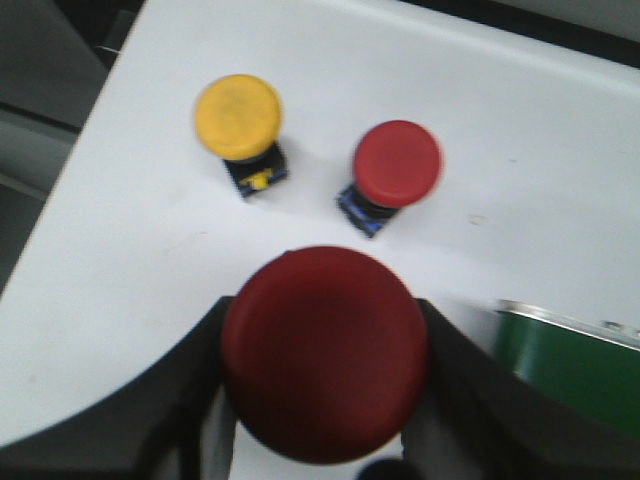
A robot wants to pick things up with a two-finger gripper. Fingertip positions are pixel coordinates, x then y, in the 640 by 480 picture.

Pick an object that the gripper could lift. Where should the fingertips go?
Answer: [[187, 163], [305, 118]]

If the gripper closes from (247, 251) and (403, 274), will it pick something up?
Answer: No

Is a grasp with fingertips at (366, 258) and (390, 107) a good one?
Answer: Yes

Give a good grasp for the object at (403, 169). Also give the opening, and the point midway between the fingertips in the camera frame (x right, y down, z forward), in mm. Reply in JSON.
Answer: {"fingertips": [[330, 156], [446, 207]], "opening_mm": 60, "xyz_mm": [32, -17, 233]}

